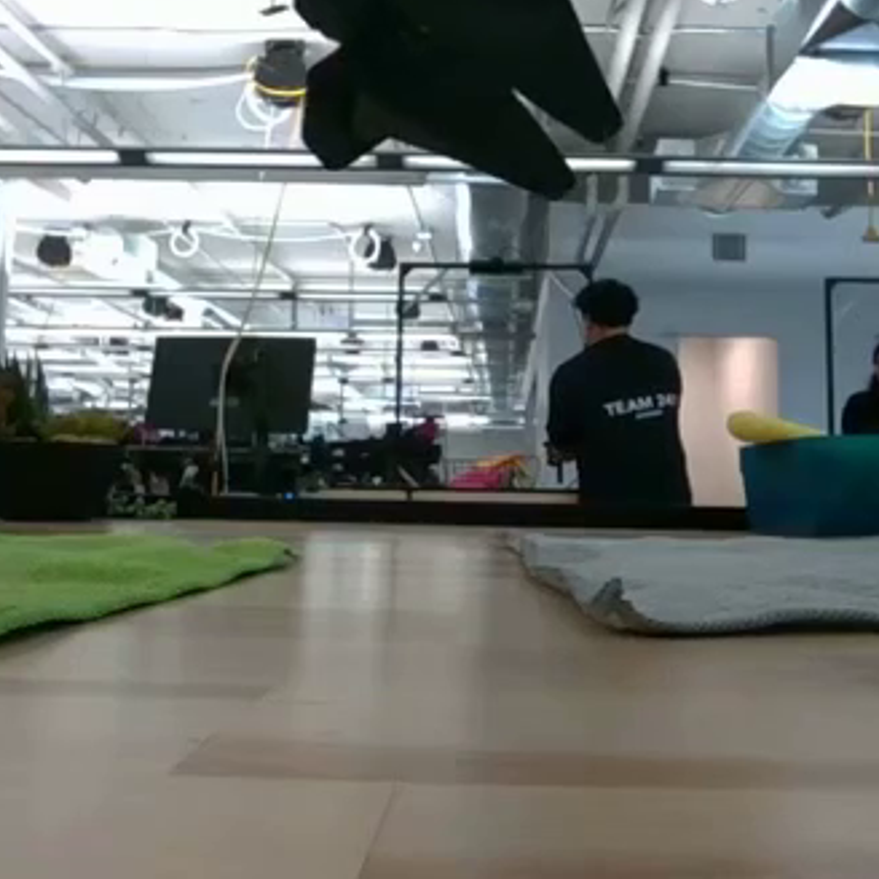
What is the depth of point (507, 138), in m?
0.29
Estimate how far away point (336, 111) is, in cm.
31.9
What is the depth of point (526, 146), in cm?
29.4
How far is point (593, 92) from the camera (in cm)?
25.7
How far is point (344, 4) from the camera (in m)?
0.29
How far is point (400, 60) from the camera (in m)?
0.30
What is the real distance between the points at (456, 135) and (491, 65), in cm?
4.3
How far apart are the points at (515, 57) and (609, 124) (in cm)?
3.4
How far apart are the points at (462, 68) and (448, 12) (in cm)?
6.1
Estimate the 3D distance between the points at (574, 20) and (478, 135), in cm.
5.3
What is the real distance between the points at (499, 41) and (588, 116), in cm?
3.3
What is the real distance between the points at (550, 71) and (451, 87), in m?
0.06
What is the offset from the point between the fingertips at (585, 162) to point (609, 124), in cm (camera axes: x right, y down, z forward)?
0.5, -0.6, -2.0
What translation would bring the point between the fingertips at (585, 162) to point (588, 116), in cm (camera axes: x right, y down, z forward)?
-0.1, -0.7, -2.3
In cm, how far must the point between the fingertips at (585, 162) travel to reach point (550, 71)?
3.6
